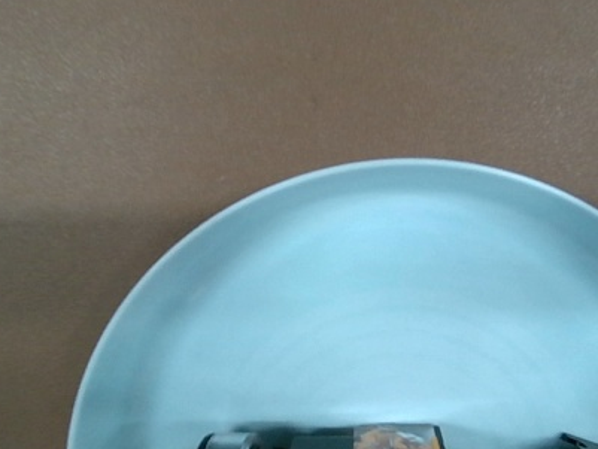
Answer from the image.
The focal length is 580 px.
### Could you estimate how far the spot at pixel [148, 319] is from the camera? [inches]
~6.2 inches

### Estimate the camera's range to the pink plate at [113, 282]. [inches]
Can't see any pink plate

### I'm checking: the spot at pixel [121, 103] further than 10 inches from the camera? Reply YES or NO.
NO

